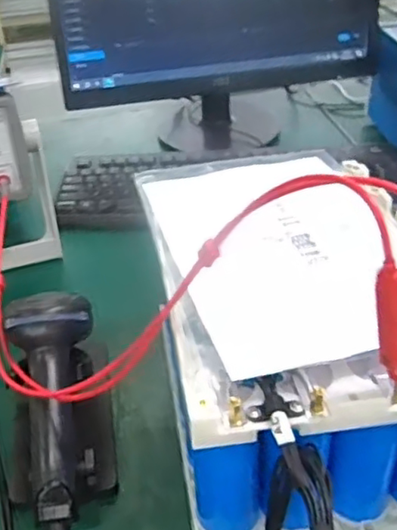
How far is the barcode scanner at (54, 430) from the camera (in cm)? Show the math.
Edge pixels: (57, 291), (65, 520)
Physical span: about 17.0 cm
Span in pixels = sqrt((65 - 57)^2 + (520 - 291)^2) = 229 px
Focal length: about 600 px
Distance = focal length * physical span / span in pixels = 600 * 17.0 / 229 = 44.5 cm
